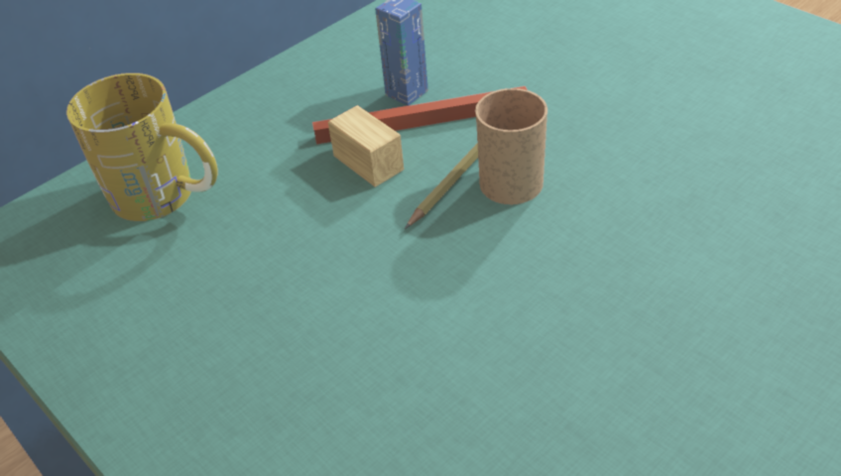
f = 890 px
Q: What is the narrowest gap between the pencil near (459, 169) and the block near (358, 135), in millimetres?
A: Roughly 39 millimetres
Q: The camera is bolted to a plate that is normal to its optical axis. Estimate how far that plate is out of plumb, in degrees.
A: Roughly 45 degrees
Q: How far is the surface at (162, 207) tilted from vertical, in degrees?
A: Roughly 4 degrees
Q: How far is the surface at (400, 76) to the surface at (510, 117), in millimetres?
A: Roughly 131 millimetres
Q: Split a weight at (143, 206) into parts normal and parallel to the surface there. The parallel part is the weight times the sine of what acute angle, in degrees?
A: Roughly 86 degrees
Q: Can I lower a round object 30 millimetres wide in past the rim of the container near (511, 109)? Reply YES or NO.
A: YES
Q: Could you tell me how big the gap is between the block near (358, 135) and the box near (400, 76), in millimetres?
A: Roughly 61 millimetres
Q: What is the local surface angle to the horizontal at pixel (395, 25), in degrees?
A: Roughly 90 degrees
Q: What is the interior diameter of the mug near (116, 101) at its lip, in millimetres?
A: Roughly 71 millimetres
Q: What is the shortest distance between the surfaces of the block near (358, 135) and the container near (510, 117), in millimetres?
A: Roughly 65 millimetres
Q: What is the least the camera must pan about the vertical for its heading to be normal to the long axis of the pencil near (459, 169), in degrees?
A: Roughly 56 degrees
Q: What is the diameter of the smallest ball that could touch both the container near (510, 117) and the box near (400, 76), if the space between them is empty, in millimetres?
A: Roughly 115 millimetres
